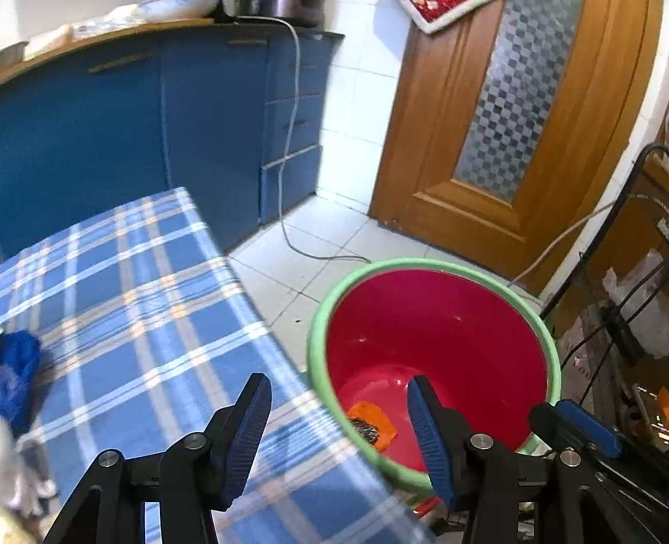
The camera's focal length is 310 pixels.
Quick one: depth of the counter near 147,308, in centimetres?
From the lens, the counter near 147,308 is about 22.4cm away.
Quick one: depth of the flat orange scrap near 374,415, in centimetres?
From the lens, the flat orange scrap near 374,415 is about 43.5cm away.
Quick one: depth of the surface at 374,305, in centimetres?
From the lens, the surface at 374,305 is about 35.7cm away.
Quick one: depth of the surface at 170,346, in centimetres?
From the lens, the surface at 170,346 is about 20.2cm away.
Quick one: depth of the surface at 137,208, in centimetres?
From the lens, the surface at 137,208 is about 32.9cm away.
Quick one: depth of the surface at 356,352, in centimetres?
From the lens, the surface at 356,352 is about 42.5cm away.
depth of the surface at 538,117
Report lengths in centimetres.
The distance between the lens and the surface at 538,117 is 81.2cm.
